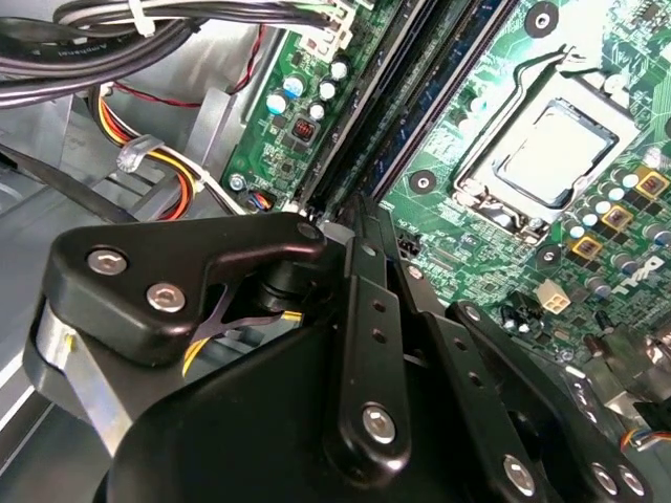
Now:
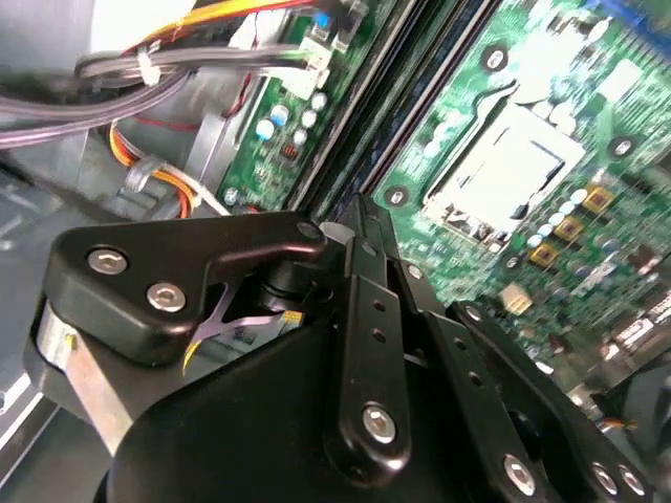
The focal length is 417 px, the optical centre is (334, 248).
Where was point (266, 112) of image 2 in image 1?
[278, 85]
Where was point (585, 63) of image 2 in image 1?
[647, 24]
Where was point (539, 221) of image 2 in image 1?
[583, 209]
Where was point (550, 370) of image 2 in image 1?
[582, 375]
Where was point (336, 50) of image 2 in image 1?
[361, 6]
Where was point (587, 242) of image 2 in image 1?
[634, 234]
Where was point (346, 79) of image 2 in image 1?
[371, 43]
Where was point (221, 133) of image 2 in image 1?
[226, 110]
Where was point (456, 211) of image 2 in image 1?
[490, 197]
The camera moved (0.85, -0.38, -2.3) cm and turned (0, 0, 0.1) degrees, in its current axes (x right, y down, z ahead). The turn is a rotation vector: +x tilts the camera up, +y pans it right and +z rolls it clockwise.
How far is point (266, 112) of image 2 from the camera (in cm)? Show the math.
In image 1: (278, 85)
Lens distortion: small
Corrected for the turn = (278, 85) rotated by (0, 0, -0.1) degrees = (278, 85)
Disparity in y = 85 - 112 = -27 px
Pixels from centre = 85 - 248 = -163 px
Depth = (focal length * move down - pixels from centre * move ahead) / disparity = (417 * (-0.38) - (-163) * (-2.3)) / (-27) = (-158.46 - 374.9) / (-27) = -533.36 / (-27) = 19.8 cm
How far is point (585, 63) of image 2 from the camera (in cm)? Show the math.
In image 1: (647, 24)
Lens distortion: small
Corrected for the turn = (647, 24) rotated by (0, 0, -0.1) degrees = (647, 23)
Disparity in x = 647 - 585 = 62 px
Pixels from centre = 647 - 334 = 313 px
Depth = (focal length * move right - pixels from centre * move ahead) / disparity = (417 * 0.85 - 313 * (-2.3)) / 62 = (354.45 - (-719.9)) / 62 = 1074.35 / 62 = 17.3 cm
